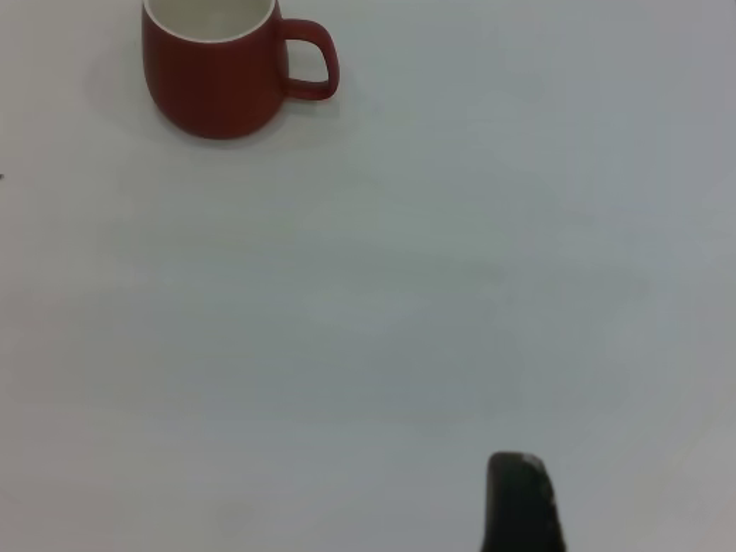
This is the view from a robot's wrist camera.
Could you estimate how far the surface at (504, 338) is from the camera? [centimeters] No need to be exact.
approximately 52 cm

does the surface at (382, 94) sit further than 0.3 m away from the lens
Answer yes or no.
yes

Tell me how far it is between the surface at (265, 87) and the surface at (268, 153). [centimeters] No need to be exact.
approximately 5 cm

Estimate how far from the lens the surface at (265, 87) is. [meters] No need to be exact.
approximately 0.56 m

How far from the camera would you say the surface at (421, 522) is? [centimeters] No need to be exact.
approximately 46 cm

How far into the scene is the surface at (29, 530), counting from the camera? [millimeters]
approximately 443 mm

